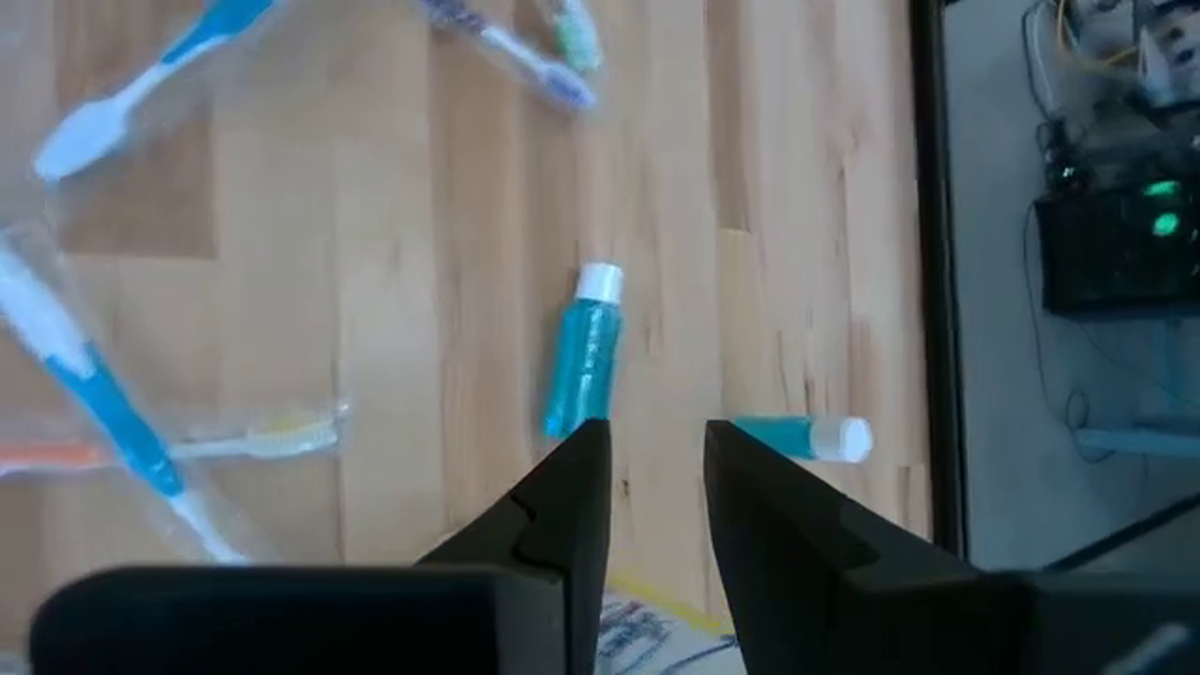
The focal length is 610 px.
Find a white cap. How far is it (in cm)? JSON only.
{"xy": [839, 434], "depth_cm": 29.9}
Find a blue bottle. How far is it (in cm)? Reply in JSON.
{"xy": [589, 334], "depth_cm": 30.2}
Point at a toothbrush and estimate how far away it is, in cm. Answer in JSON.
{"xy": [89, 134], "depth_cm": 20.5}
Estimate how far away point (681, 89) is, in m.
0.37
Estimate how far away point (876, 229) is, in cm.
46.6
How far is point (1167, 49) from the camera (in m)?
2.82
